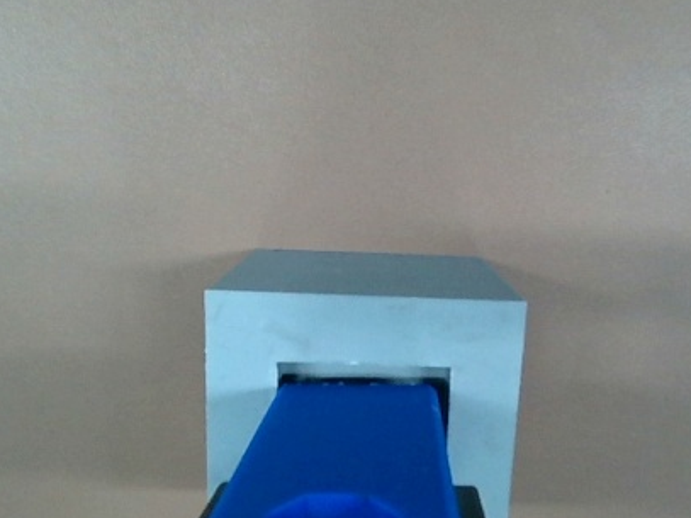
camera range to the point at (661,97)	24 cm
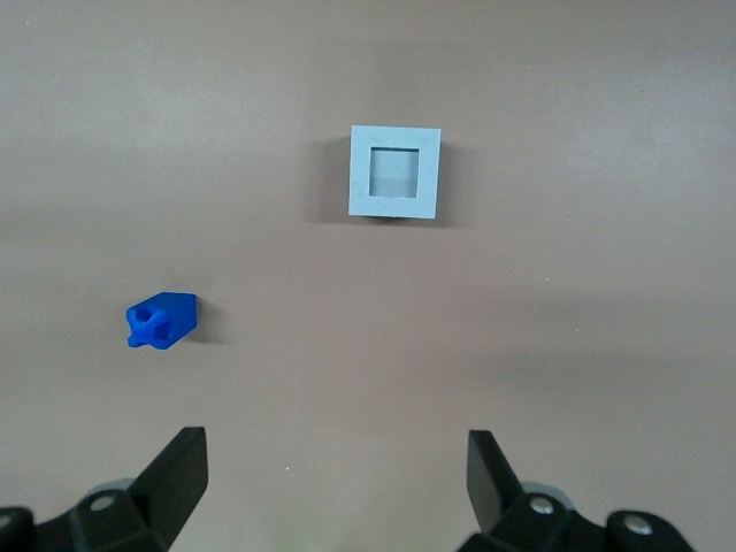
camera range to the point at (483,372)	57 cm
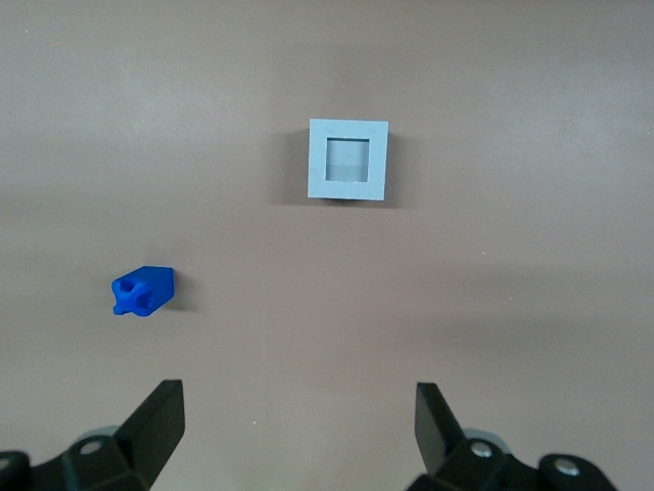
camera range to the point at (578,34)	50 cm
